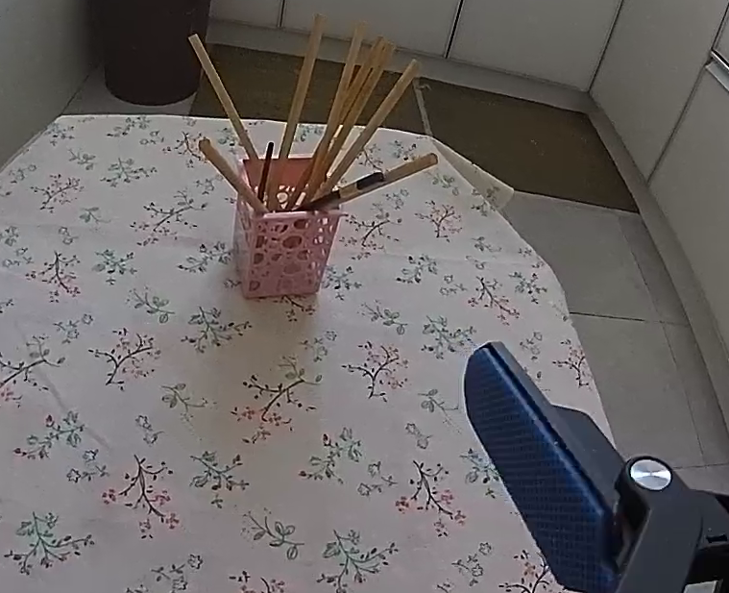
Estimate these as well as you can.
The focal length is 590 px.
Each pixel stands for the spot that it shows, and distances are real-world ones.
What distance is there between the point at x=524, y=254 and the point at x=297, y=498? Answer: about 14.6 inches
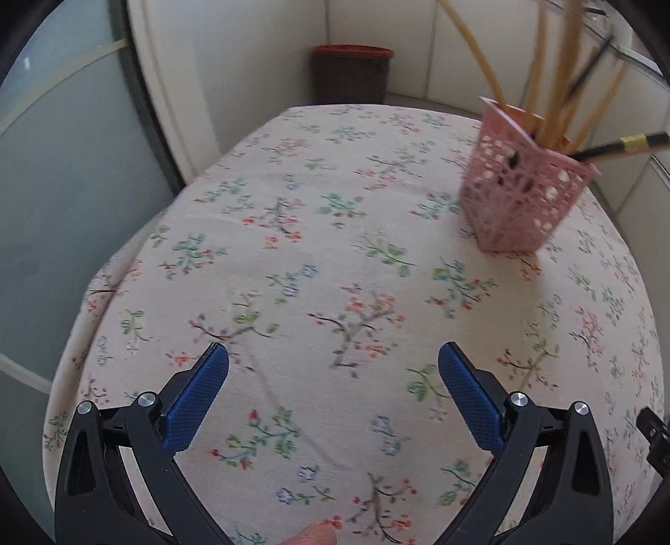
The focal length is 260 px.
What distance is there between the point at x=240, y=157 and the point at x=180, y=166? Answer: about 2.8 inches
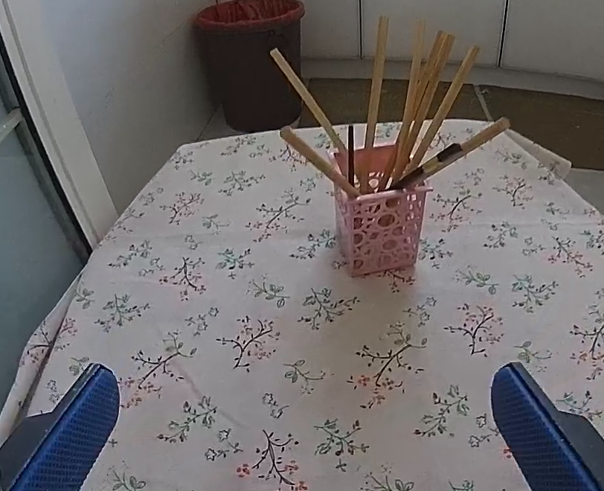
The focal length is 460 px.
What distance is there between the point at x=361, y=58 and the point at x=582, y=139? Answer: about 26.1 inches
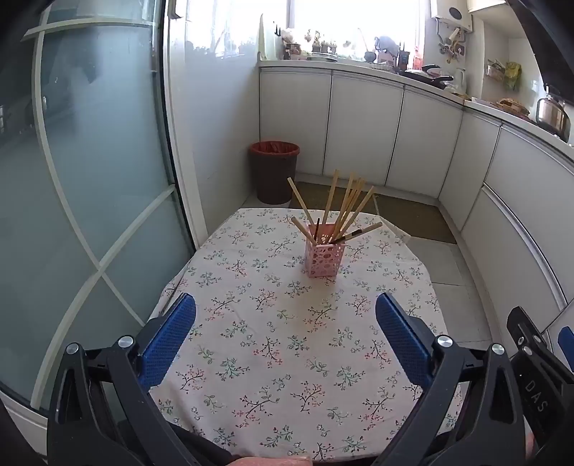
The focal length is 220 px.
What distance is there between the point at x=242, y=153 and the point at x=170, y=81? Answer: about 29.6 inches
